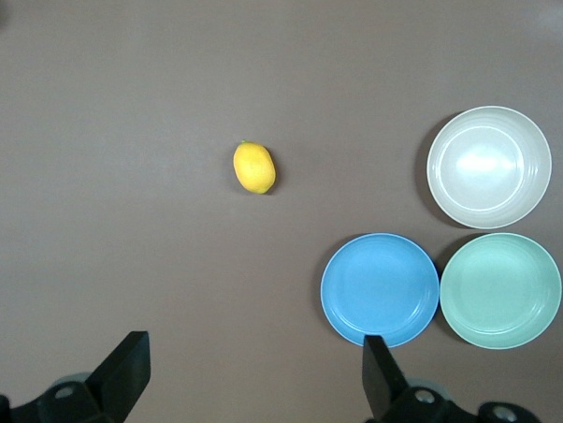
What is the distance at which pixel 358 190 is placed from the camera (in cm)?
62.1

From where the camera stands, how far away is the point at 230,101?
0.62m

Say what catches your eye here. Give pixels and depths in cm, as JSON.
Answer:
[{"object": "cream plate", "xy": [490, 167], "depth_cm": 60.1}, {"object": "blue plate", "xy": [380, 289], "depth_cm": 62.4}, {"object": "yellow lemon", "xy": [254, 167], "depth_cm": 55.8}, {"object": "mint plate", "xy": [500, 290], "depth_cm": 61.3}]

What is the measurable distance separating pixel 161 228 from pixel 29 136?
0.945ft

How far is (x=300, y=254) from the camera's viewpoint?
0.63 meters

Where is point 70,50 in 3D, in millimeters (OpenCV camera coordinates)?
(-367, -280, 626)

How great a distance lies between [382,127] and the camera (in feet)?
2.01

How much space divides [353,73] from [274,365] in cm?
52.6

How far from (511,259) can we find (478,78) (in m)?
0.31

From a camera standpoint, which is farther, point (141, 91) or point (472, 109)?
point (141, 91)

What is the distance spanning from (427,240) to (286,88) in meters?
0.35

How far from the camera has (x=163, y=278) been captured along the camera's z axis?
2.119 ft

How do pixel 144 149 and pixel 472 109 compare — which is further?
pixel 144 149

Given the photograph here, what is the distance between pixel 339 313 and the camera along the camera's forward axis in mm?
627

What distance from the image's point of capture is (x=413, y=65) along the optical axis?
0.60 metres

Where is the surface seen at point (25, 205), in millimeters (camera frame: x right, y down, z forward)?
(-463, -11, 648)

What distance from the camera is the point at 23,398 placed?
0.67m

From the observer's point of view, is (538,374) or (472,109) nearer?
(472,109)
